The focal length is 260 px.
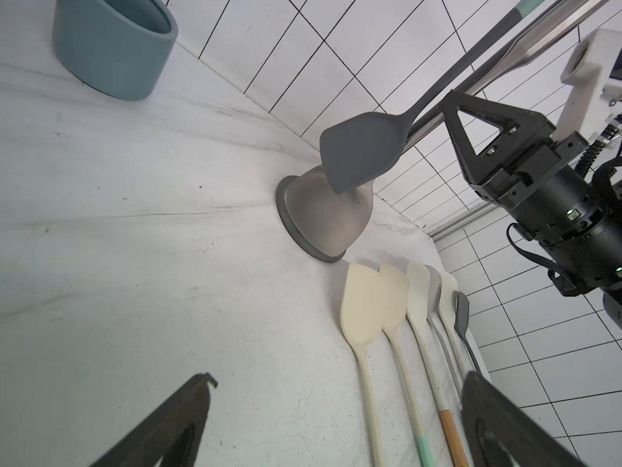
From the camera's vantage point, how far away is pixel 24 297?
151 millimetres

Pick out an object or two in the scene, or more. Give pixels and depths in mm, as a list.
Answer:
- stainless steel spatula (322, 218): 328 mm

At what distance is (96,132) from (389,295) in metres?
0.38

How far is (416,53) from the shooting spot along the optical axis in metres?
0.44

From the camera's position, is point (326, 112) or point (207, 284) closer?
point (207, 284)

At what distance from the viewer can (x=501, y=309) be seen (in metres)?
0.67

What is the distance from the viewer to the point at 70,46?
0.21m

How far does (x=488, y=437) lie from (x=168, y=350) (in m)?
0.19

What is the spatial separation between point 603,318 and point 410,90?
61.6cm

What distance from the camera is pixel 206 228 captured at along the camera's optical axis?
253 millimetres

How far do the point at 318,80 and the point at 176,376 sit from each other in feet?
1.47

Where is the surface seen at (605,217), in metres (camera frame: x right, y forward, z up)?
(0.238, 0.198, 0.012)

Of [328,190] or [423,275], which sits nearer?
[328,190]

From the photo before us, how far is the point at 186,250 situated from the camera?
8.98 inches

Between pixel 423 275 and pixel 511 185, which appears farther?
pixel 423 275

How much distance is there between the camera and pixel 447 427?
368 millimetres

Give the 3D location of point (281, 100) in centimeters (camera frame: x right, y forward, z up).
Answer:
(-5.1, 47.5, 22.3)

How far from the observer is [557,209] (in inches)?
8.04
